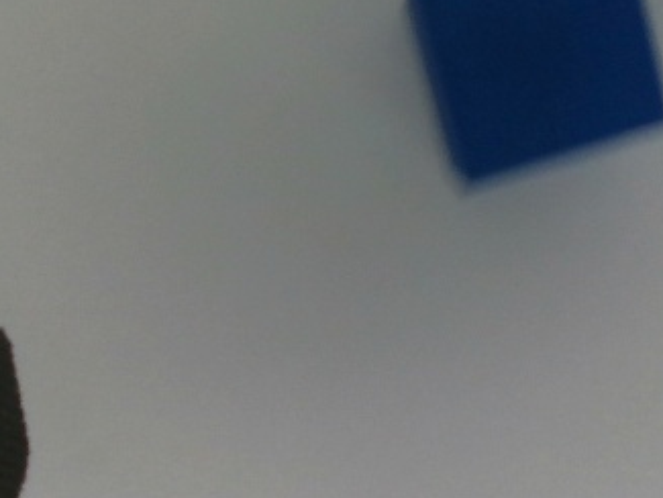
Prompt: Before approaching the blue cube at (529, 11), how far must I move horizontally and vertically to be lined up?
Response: 3.9 cm to the right, 2.3 cm up.

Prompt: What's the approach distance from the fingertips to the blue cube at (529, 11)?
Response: Around 10.9 cm.

